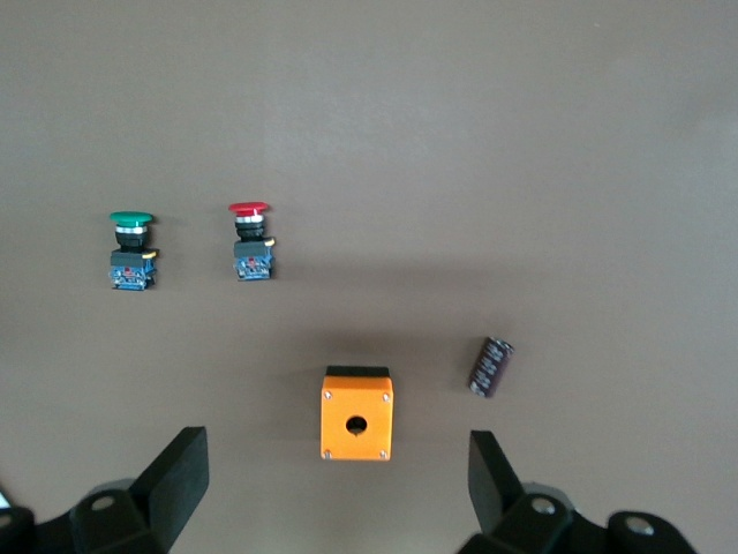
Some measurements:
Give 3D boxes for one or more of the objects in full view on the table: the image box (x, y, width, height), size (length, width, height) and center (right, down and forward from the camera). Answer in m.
- orange box: [321, 366, 73, 95], [0.082, 0.072, 0.064], [-0.013, 0.143, 0.484] m
- black cylindrical capacitor: [469, 337, 45, 61], [0.064, 0.026, 0.029], [0.133, 0.098, 0.496] m

